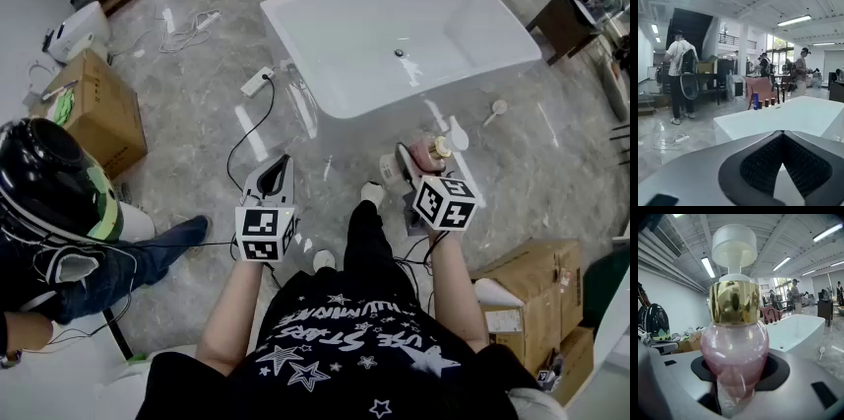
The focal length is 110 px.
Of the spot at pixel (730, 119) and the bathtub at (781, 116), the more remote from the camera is the bathtub at (781, 116).
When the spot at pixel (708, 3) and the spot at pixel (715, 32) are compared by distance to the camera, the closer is the spot at pixel (708, 3).
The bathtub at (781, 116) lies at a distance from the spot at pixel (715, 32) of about 3.61 m.
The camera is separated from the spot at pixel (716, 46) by 3.53 m.
